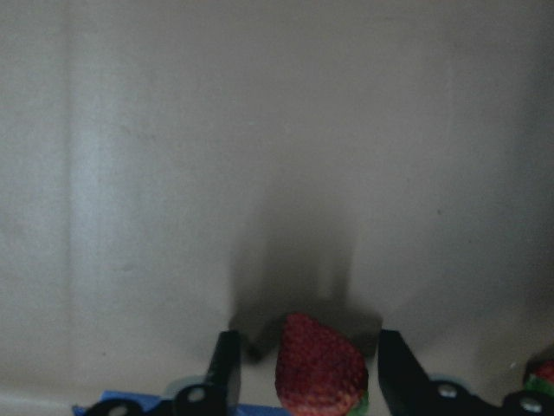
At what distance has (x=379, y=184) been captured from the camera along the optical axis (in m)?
0.135

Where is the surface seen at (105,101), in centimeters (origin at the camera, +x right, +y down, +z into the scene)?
(-5.4, -3.4, 12.6)

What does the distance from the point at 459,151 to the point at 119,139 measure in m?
0.111

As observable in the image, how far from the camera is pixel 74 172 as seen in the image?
133 millimetres

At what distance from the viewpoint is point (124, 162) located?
132 millimetres

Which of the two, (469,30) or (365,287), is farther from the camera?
(365,287)

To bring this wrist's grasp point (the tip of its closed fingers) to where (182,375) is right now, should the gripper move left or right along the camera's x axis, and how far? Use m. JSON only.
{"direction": "left", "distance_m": 0.050}

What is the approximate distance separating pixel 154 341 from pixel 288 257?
0.061m

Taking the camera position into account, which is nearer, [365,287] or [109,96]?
[109,96]

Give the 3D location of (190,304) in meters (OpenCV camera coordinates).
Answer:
(-0.032, 0.035, 0.148)

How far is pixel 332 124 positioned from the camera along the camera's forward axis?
129 millimetres

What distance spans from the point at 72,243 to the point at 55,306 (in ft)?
0.087

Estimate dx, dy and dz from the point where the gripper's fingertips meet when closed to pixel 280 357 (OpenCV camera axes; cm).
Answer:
(-1.2, -0.7, -2.2)

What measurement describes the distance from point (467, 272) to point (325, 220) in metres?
0.056

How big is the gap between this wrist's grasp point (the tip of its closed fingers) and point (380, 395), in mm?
34

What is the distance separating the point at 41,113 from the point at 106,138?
0.070 feet

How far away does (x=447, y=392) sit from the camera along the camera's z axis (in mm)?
110

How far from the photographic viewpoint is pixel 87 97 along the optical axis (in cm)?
12.6

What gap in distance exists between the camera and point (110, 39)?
0.397ft

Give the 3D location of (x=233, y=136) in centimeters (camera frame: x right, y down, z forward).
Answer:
(-1.5, -2.4, 13.0)

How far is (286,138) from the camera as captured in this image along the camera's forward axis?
0.428 ft

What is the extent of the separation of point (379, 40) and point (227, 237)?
0.080 metres

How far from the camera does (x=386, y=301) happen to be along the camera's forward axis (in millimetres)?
149

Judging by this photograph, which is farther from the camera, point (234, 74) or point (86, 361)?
point (86, 361)
